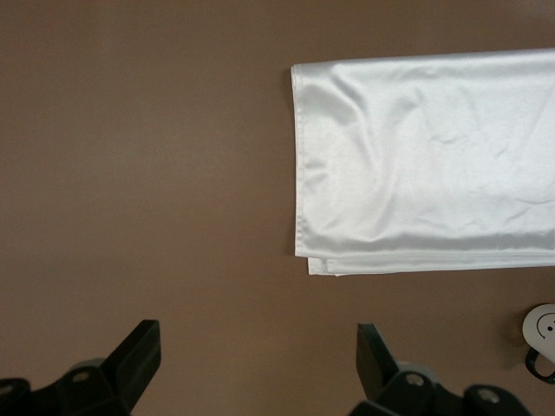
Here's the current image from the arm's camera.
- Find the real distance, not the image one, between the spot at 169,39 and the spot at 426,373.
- ~59.9 centimeters
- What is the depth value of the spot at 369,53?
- ~54.0 centimeters
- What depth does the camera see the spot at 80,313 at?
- ~60.5 centimeters
